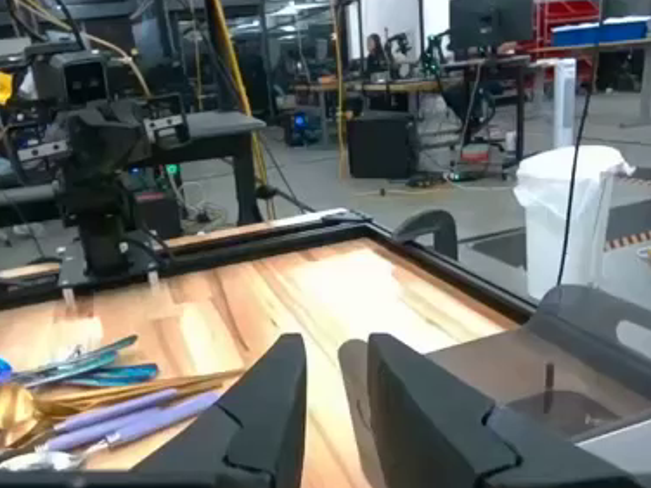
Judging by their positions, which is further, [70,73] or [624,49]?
[624,49]

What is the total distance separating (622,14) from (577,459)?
6129 millimetres

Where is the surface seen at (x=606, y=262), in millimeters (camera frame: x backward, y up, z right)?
(-2860, -91, 1387)

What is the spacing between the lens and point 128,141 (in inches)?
19.84

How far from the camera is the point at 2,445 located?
1.324 feet

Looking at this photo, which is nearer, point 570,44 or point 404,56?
point 570,44

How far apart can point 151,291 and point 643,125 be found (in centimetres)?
533.7

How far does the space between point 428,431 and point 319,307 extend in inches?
20.79

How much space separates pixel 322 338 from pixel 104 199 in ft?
1.08

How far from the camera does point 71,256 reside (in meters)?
0.76

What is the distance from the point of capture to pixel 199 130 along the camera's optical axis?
3.784ft

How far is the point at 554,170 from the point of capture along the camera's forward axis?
7.504ft

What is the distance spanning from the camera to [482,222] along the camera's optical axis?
11.881 feet

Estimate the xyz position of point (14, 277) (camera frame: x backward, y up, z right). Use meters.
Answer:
(-0.767, -0.048, -0.441)

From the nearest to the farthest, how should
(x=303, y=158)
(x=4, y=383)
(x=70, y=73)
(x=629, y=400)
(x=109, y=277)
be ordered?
1. (x=629, y=400)
2. (x=4, y=383)
3. (x=70, y=73)
4. (x=109, y=277)
5. (x=303, y=158)

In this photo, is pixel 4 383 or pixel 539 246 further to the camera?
pixel 539 246

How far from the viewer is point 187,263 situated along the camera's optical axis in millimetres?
748

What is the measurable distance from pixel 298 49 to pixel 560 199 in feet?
11.47

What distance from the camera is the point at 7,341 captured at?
579 millimetres

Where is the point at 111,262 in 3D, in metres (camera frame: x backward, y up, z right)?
(-0.709, -0.023, -0.276)

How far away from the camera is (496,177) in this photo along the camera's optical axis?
15.651ft

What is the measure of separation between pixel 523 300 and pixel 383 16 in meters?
4.96

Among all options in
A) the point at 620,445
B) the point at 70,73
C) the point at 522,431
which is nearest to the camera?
the point at 522,431
